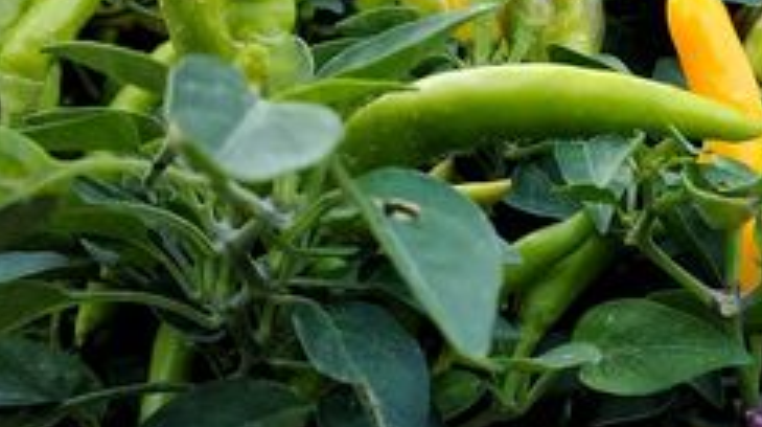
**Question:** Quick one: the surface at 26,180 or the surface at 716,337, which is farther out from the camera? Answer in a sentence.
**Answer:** Between the surface at 26,180 and the surface at 716,337, the one that lies farther from the camera is the surface at 716,337.

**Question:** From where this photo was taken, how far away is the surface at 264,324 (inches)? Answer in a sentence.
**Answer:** The distance from the camera to the surface at 264,324 is 16.7 inches.

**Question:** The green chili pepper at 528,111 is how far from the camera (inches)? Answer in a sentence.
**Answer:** The depth of the green chili pepper at 528,111 is 16.1 inches.

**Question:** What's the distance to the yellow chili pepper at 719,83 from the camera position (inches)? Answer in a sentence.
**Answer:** The camera sees the yellow chili pepper at 719,83 at a depth of 18.3 inches.

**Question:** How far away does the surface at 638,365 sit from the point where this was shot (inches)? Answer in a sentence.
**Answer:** The camera is separated from the surface at 638,365 by 17.1 inches.

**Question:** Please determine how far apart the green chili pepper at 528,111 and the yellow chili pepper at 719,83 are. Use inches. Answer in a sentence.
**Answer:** Measured in 3D, the distance from the green chili pepper at 528,111 to the yellow chili pepper at 719,83 is 2.6 inches.

